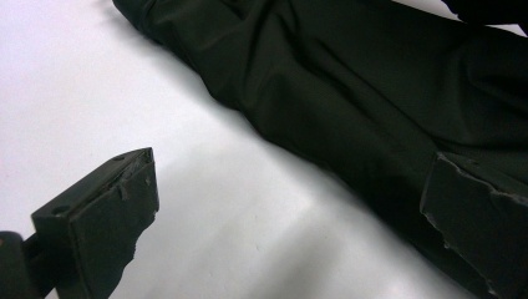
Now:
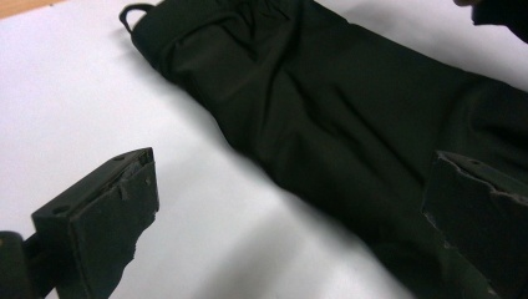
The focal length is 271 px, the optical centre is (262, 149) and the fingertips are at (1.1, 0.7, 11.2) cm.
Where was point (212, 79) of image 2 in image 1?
[194, 32]
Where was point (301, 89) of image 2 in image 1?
[290, 33]
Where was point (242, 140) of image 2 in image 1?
[225, 90]
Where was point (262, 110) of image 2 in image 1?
[246, 59]
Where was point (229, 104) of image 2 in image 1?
[211, 51]
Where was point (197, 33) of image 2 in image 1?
out of view
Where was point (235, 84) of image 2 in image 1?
[219, 35]
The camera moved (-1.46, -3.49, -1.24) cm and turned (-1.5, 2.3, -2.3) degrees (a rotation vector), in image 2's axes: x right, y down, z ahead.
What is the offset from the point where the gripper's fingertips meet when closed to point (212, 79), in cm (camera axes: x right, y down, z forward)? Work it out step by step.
In image 1: (194, 32)
Lens distortion: small
Corrected for the turn = (194, 32) rotated by (1.5, -2.3, 2.3) degrees = (186, 19)
Parallax in y = 19 - 79 = -60 px
Pixels from centre = 19 - 149 = -130 px
Depth = (focal length * move down - pixels from centre * move ahead) / parallax = (271 * (-3.49) - (-130) * (-1.24)) / (-60) = (-945.79 - 161.2) / (-60) = -1106.99 / (-60) = 18.4 cm
Right of the camera = (x - centre x) * depth / focal length = (212 - 262) * 18.4 / 271 = -3.4 cm
Down from the camera = (y - centre y) * depth / focal length = (79 - 149) * 18.4 / 271 = -4.8 cm
Offset = (right, down, depth) - fingertips = (-3.4, -4.8, 18.4) - (1.1, 0.7, 11.2) = (-4.5, -5.5, 7.2) cm
If I closed now, would that point be between the fingertips? no
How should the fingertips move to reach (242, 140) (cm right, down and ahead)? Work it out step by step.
In image 1: (225, 90)
Lens distortion: small
Corrected for the turn = (225, 90) rotated by (1.5, -2.3, 2.3) degrees = (216, 80)
Parallax in y = 80 - 140 = -60 px
Pixels from centre = 80 - 149 = -69 px
Depth = (focal length * move down - pixels from centre * move ahead) / parallax = (271 * (-3.49) - (-69) * (-1.24)) / (-60) = (-945.79 - 85.56) / (-60) = -1031.35 / (-60) = 17.2 cm
Right of the camera = (x - centre x) * depth / focal length = (242 - 262) * 17.2 / 271 = -1.3 cm
Down from the camera = (y - centre y) * depth / focal length = (140 - 149) * 17.2 / 271 = -0.6 cm
Offset = (right, down, depth) - fingertips = (-1.3, -0.6, 17.2) - (1.1, 0.7, 11.2) = (-2.4, -1.3, 6.0) cm
If I closed now, would that point be between the fingertips? no
